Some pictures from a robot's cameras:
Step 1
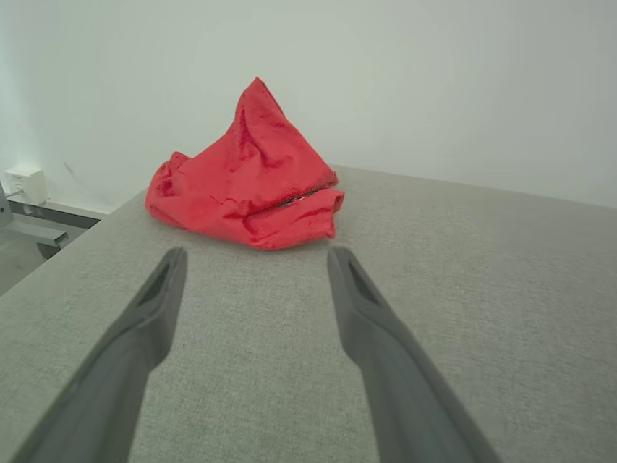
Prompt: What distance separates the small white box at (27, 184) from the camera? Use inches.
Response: Approx. 31.3 in.

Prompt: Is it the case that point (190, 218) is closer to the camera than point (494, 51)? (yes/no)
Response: Yes.

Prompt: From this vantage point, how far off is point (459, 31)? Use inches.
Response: Approx. 23.1 in.

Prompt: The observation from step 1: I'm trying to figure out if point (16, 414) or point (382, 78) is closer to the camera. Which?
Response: Point (16, 414).

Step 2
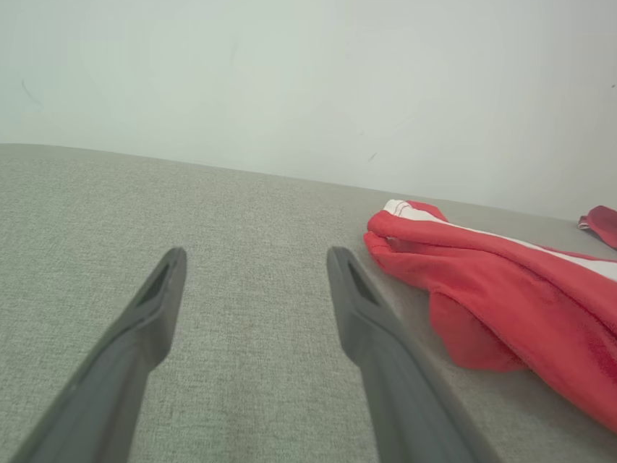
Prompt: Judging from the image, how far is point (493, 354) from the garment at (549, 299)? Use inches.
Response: Approx. 1.9 in.

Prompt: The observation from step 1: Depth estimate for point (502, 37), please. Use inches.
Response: Approx. 23.0 in.

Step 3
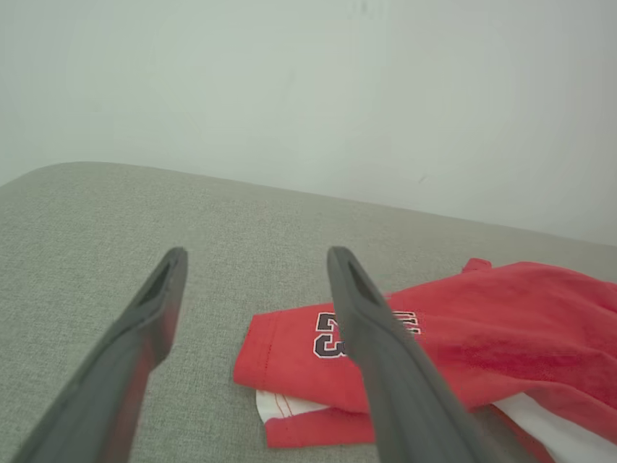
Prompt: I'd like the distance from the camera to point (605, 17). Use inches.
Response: Approx. 23.2 in.

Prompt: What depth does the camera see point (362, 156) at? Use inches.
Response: Approx. 25.6 in.

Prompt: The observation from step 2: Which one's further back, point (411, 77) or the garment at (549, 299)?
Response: Point (411, 77).

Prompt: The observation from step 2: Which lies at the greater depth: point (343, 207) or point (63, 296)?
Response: Point (343, 207).

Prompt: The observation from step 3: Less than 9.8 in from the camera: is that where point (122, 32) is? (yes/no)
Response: No.

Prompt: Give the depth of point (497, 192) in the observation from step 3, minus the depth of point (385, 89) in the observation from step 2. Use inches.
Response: 3.9 in.

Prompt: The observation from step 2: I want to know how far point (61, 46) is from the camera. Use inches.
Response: Approx. 18.8 in.

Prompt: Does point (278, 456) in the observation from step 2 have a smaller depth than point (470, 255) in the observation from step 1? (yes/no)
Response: Yes.

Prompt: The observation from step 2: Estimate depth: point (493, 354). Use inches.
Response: Approx. 9.2 in.

